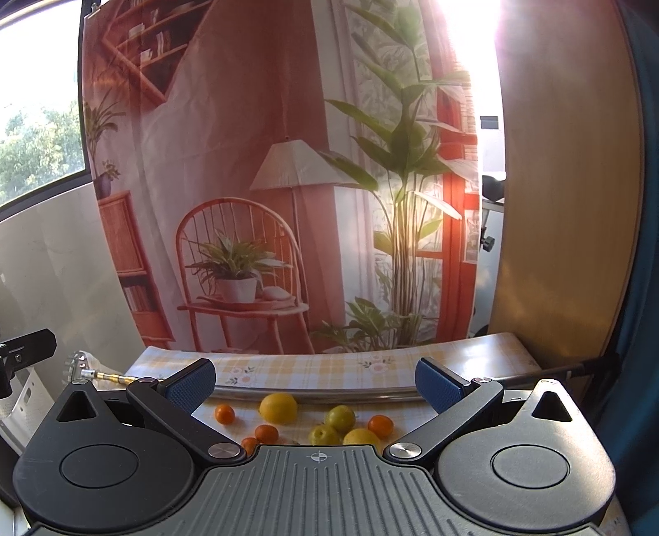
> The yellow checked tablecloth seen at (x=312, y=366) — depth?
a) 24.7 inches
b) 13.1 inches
a
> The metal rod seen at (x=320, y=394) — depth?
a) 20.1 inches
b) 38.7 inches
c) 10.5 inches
a
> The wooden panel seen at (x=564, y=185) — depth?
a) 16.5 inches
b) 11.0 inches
a
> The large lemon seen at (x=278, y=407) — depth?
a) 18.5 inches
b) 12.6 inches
a
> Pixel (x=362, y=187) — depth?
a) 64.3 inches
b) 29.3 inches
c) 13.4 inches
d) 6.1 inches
b
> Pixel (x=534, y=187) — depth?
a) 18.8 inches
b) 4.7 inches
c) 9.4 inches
a
